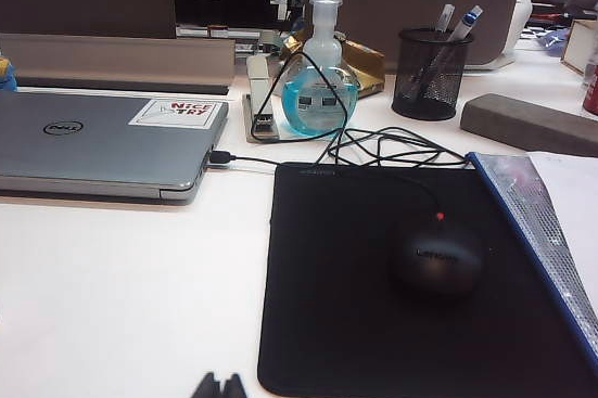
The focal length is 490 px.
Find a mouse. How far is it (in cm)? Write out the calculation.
Pixel: (435, 253)
Edge pixels: (390, 255), (483, 255)
Apparent size = 483 - 390 = 93 px
True size ≈ 6.1 cm
Depth = focal length * true size / apparent size = 490 * 6.1 / 93 = 32.1 cm
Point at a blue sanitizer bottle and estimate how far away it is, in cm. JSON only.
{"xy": [313, 111], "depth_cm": 55.9}
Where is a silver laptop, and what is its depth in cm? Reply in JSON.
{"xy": [9, 141], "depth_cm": 49.7}
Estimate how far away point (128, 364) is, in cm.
28.4
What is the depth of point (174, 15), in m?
0.77
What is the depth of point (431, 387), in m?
0.27
